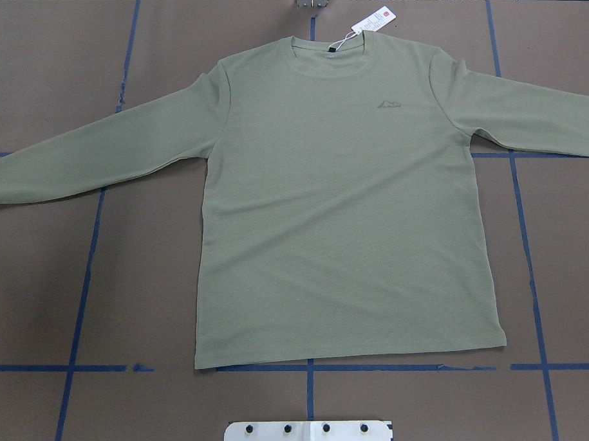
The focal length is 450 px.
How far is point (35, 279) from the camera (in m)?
0.802
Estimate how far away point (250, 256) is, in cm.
82.1
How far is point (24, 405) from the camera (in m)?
0.732
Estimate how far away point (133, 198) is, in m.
0.861
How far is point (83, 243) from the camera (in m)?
0.827
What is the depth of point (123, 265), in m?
0.817
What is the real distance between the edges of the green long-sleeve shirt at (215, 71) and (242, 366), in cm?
59.8
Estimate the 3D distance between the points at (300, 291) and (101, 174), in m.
0.452
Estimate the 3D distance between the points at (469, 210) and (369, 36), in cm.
44.0
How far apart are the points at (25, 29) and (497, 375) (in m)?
1.192
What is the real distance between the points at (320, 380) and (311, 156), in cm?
41.7
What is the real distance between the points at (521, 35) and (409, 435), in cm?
86.8
